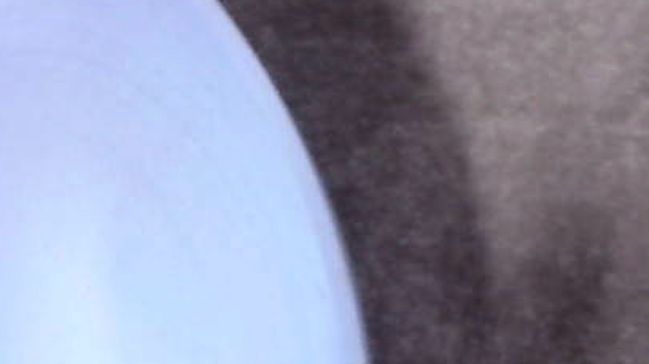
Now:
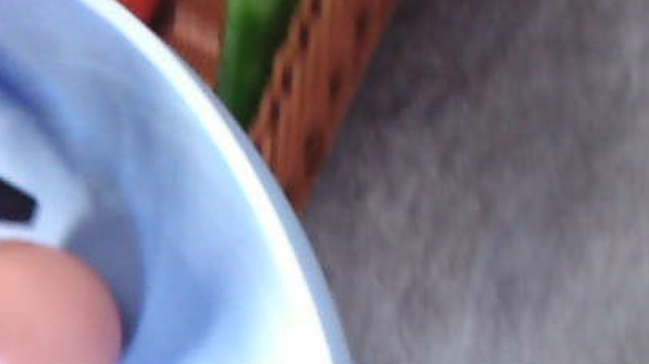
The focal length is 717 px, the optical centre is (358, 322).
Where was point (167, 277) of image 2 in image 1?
out of view
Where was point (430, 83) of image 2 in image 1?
out of view
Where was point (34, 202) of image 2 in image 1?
out of view
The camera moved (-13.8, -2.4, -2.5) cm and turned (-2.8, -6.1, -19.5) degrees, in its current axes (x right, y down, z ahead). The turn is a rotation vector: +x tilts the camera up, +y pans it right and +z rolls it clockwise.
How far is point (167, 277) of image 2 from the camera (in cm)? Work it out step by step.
Match in image 1: out of view, so can't triangulate
Depth ≈ 15.1 cm
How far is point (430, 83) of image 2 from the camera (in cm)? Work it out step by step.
Match in image 1: out of view, so can't triangulate
Depth ≈ 24.3 cm
